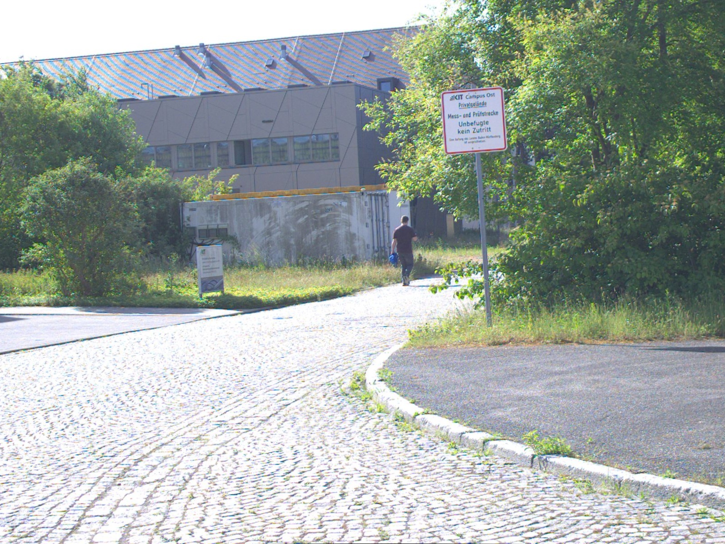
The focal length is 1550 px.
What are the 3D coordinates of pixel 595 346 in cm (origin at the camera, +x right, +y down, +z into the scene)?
(254, 80, 1697)

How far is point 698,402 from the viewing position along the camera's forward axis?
1143 centimetres

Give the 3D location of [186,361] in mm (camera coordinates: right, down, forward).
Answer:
(-2063, 1044, 18281)

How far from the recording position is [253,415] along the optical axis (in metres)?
13.1

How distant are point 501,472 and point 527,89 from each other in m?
12.1

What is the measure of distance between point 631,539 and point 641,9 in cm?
1264

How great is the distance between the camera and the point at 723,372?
13.4 m

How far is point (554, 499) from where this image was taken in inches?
330

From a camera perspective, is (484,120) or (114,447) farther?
(484,120)

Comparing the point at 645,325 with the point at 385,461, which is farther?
the point at 645,325

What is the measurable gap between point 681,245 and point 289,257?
28140mm

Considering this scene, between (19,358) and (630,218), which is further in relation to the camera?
(19,358)

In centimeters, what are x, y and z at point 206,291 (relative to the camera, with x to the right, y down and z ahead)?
(-348, 42, 3476)

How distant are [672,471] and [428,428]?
2925 millimetres

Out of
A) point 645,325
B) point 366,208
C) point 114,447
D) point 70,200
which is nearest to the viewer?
point 114,447

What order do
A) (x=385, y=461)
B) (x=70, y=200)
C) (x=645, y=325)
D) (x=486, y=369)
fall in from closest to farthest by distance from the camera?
(x=385, y=461) < (x=486, y=369) < (x=645, y=325) < (x=70, y=200)

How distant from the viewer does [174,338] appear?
75.8 feet

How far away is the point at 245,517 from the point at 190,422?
446 centimetres

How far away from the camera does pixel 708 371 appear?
13.7m

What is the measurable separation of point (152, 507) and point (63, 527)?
69 centimetres

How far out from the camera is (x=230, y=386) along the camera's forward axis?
50.4ft

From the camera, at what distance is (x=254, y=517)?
835cm

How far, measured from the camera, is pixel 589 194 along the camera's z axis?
1941 centimetres
